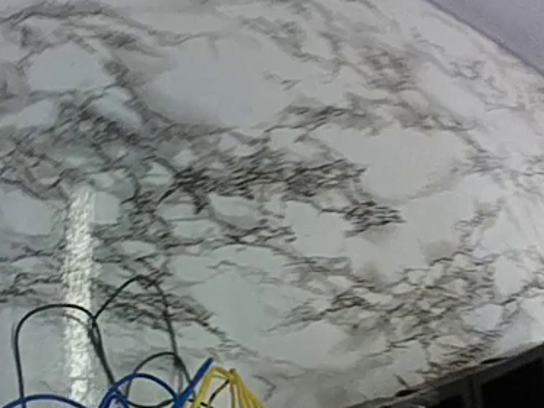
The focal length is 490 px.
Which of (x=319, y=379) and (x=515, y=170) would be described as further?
(x=515, y=170)

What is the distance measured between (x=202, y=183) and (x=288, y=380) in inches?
5.54

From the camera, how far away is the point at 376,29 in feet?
1.645

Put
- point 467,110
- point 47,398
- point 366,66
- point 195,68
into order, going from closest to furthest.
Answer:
point 47,398 → point 195,68 → point 366,66 → point 467,110

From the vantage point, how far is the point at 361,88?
0.448 m

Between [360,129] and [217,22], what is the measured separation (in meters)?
0.152

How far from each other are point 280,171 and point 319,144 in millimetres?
52

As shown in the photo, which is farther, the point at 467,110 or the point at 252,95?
the point at 467,110

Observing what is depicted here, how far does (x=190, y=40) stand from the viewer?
0.358 metres

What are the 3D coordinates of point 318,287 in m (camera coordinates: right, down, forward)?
(0.033, 0.058, 0.345)

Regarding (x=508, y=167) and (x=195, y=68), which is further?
(x=508, y=167)

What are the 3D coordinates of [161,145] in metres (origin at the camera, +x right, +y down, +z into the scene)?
(-0.071, -0.038, 0.314)

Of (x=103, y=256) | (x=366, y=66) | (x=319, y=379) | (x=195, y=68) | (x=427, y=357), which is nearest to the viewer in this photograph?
(x=103, y=256)

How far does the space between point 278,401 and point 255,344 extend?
0.133 ft

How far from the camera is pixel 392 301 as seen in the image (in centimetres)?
38.0

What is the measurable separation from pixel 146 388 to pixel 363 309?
17.5 cm

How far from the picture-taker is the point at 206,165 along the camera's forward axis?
32.7 centimetres

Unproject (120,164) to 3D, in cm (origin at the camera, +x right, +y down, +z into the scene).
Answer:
(-9.3, -2.5, 29.4)

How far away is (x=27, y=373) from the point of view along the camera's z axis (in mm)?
224

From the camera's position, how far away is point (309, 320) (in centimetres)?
33.1

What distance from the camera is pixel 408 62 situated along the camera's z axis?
51.3 centimetres

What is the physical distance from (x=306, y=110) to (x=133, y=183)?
0.540 ft

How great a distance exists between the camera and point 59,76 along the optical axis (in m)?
0.289
